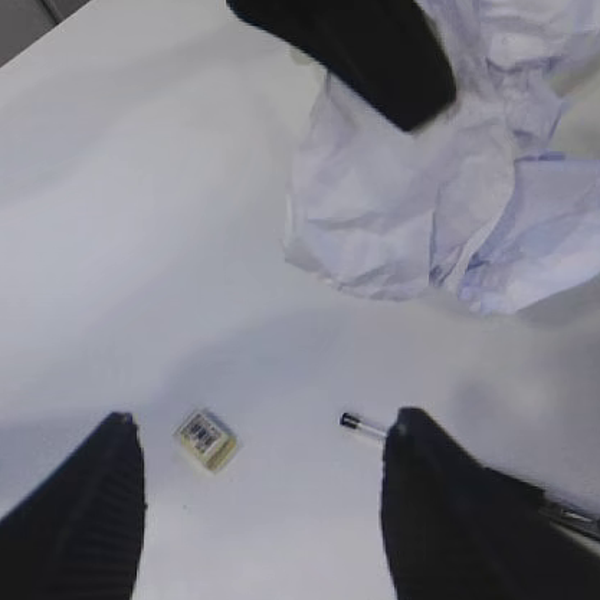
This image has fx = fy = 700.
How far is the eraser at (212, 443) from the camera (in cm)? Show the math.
True size ~ 3.6 cm
Endpoints: (187, 419), (228, 459)
Apparent size = sqrt((228 - 187)**2 + (459 - 419)**2) = 57 px
Depth = focal length * true size / apparent size = 700 * 3.6 / 57 = 44.2 cm
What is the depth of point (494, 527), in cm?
8.1
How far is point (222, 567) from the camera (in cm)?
39.5
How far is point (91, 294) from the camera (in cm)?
55.5
